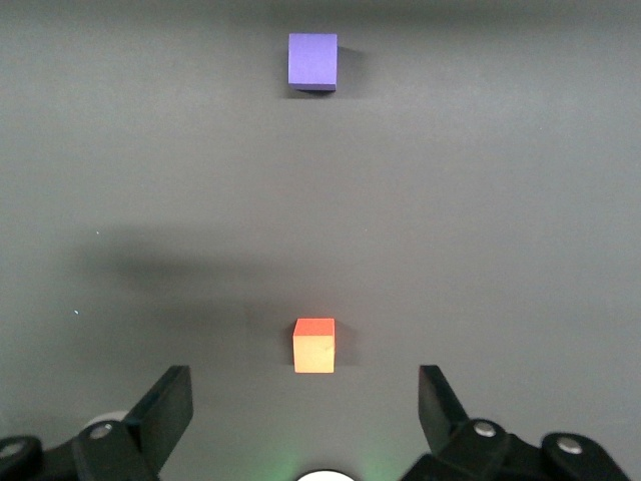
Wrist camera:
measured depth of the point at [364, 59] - 0.536 metres.
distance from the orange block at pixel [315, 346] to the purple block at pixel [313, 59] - 0.396 metres.
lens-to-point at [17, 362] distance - 0.678 metres.
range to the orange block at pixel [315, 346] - 0.577 metres.
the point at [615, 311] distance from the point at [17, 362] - 1.006 metres.
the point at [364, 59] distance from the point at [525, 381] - 0.567 metres.
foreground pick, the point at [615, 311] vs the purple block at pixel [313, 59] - The purple block at pixel [313, 59].
